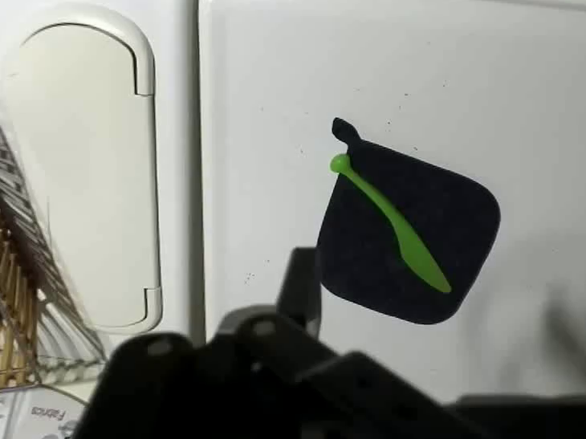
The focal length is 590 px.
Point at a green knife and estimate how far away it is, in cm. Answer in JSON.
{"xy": [415, 252], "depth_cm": 57.4}
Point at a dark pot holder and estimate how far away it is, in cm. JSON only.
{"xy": [366, 269], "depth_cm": 58.8}
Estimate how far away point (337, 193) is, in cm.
55.9
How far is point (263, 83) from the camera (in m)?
0.528
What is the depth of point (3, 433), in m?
0.604
